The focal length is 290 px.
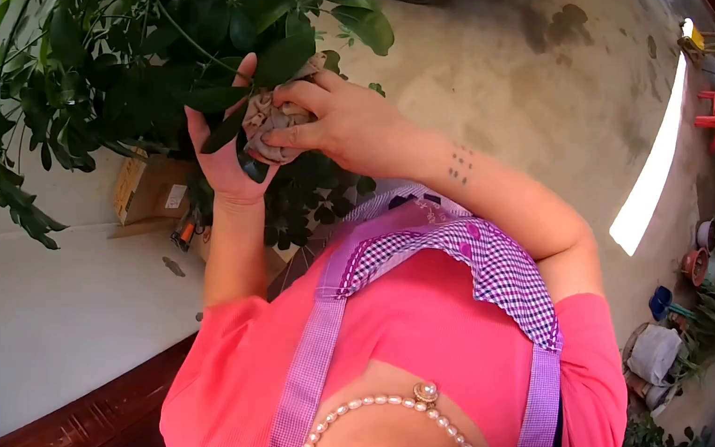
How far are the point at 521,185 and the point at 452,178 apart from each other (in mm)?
68

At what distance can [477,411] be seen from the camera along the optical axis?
0.147 m

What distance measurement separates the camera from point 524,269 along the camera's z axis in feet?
0.721

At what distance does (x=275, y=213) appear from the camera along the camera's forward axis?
0.660 metres

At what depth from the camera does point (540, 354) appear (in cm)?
16.3

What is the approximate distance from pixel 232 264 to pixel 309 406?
21.0 centimetres

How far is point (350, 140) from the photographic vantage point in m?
0.230

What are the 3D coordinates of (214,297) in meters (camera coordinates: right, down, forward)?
(-0.179, 0.095, 0.323)

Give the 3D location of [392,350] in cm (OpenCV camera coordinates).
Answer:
(2.4, 8.8, 18.4)

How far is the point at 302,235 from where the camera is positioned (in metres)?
0.762

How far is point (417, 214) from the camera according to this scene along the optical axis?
32.6 cm

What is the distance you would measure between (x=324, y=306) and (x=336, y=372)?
0.167 ft

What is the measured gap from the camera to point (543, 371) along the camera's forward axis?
0.499 feet

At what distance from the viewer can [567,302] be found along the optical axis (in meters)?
0.192

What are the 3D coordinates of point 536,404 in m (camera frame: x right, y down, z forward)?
(0.119, 0.122, 0.135)

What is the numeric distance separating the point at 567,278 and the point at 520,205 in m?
0.086
